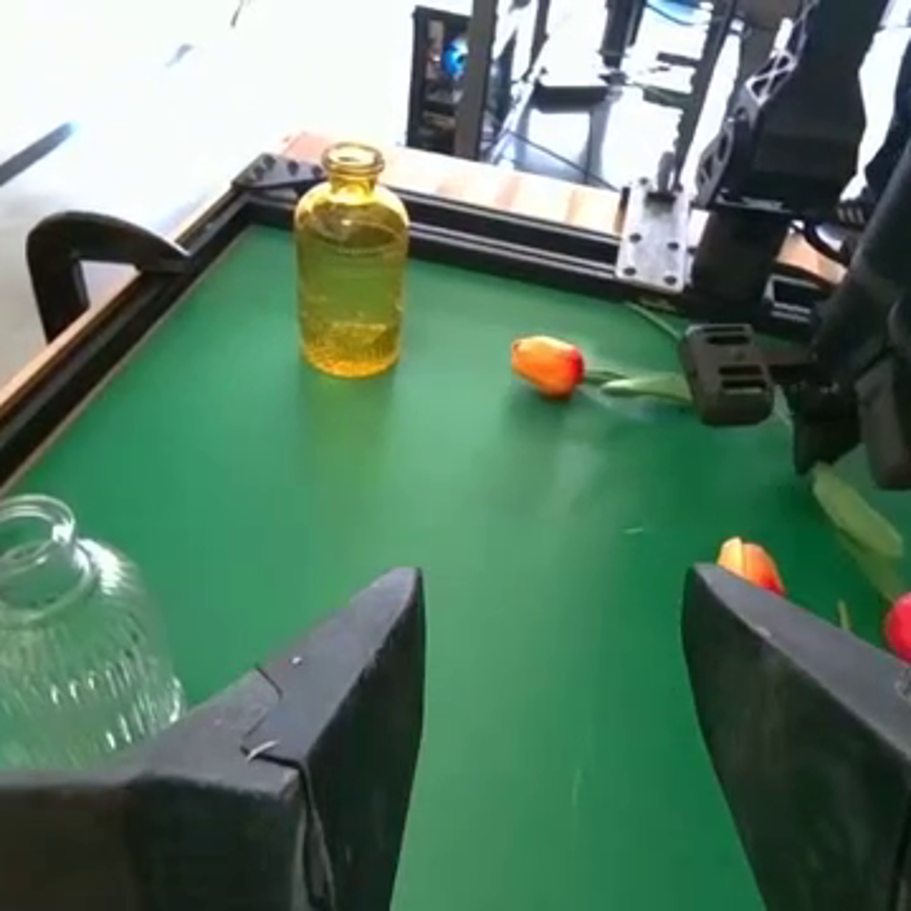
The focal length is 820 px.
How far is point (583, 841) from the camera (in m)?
0.314
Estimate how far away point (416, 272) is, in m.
0.593
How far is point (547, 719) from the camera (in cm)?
34.9
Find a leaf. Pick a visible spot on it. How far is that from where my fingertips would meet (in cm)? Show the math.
Where the fingertips would meet: at (554, 606), depth ≈ 11.0 cm
Leaf: at (861, 522), depth ≈ 44.8 cm
Ahead = object depth - fingertip depth = 44.8 - 11.0 = 33.8 cm
Right of the fingertips ≈ 20.0 cm
Down from the fingertips ≈ 1.4 cm
Distance = √(ahead² + right² + down²) = √(33.8² + 20.0² + 1.4²) = 39.3 cm
